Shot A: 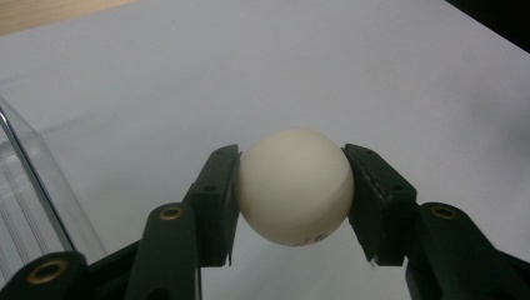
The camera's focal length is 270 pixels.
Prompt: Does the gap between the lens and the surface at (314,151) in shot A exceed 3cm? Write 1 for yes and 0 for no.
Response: 1

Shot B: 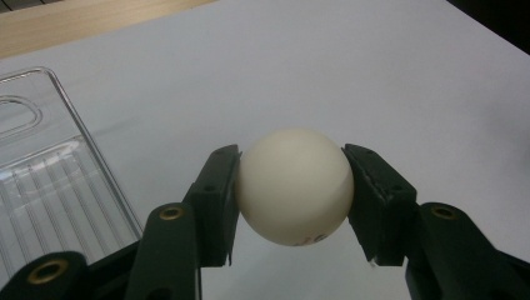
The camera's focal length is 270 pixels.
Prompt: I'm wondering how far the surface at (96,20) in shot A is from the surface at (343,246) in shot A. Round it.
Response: 32cm

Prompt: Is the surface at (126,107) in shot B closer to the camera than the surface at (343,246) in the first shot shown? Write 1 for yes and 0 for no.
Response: 0

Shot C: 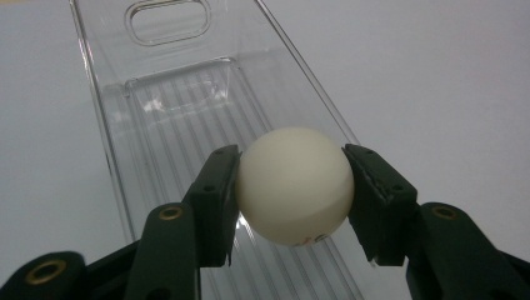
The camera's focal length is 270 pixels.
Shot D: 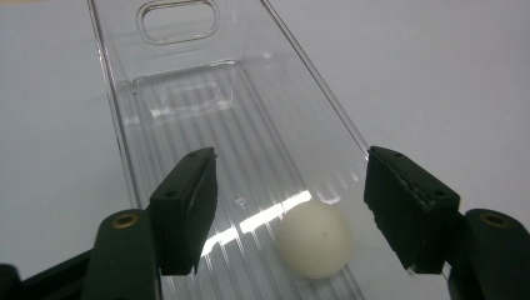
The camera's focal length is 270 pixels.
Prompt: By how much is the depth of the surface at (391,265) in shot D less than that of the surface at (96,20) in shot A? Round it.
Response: 11cm

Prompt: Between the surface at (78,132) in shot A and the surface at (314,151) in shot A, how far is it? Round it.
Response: 22cm

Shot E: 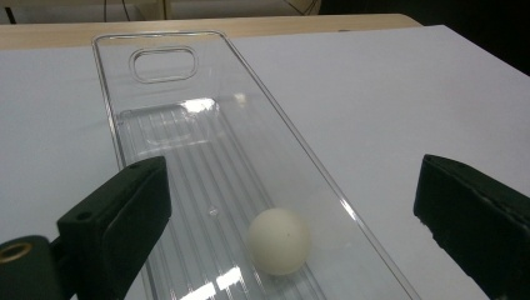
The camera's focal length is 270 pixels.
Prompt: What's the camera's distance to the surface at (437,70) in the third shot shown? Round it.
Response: 26cm

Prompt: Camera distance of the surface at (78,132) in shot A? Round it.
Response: 22cm

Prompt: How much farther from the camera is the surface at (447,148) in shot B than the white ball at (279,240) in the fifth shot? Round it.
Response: 14cm

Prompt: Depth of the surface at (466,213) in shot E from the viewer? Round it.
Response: 7cm

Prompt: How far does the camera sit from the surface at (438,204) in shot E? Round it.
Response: 8cm

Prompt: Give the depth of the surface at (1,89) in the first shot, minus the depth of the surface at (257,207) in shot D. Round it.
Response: 4cm

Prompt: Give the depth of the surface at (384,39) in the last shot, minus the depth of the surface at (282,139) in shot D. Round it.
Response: 27cm

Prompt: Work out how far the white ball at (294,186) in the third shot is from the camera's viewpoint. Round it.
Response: 8cm

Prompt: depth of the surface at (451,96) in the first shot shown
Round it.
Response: 33cm

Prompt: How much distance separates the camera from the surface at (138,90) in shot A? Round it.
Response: 25cm

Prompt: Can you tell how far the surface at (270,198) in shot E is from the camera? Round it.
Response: 22cm

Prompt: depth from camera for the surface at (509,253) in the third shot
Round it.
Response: 19cm

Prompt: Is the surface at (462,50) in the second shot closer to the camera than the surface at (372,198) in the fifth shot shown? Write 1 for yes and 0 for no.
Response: 0

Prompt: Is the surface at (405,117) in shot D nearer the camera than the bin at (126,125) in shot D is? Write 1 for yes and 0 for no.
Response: 0

